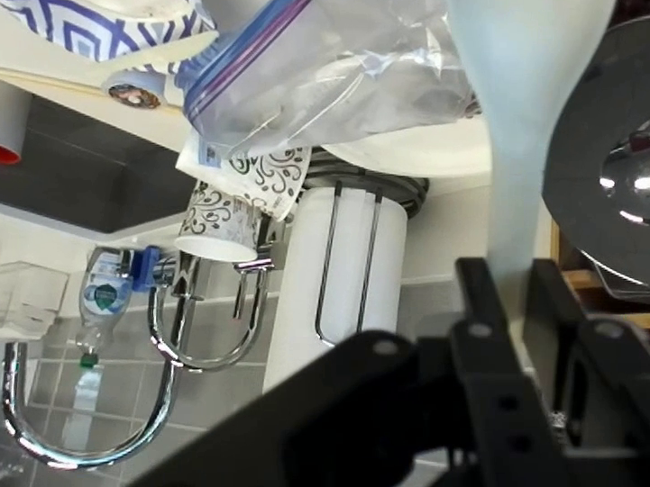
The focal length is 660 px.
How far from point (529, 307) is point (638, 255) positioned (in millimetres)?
171

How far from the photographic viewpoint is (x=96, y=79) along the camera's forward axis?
2.072 feet

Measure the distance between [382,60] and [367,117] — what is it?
0.078m

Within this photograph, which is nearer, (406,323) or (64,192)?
(406,323)

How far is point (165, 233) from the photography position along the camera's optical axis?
3.875 ft

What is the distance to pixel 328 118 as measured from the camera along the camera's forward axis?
1.520ft

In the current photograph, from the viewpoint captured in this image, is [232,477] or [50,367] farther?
[50,367]

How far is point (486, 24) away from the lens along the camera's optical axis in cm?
15.4

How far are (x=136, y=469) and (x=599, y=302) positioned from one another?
92.7 cm

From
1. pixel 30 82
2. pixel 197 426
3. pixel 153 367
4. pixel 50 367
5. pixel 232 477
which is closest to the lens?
pixel 232 477

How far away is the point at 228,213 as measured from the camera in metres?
0.702

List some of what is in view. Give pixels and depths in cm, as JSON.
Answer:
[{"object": "white plastic spoon", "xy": [524, 46], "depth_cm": 15.1}]

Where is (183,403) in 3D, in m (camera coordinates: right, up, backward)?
(-0.224, -0.256, -1.084)

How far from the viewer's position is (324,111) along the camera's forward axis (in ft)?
1.470

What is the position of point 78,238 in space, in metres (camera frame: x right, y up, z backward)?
(-0.463, 0.011, -1.304)

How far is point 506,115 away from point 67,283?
1627 millimetres

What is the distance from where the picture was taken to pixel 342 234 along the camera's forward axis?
0.671m

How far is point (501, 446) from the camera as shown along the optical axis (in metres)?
0.087
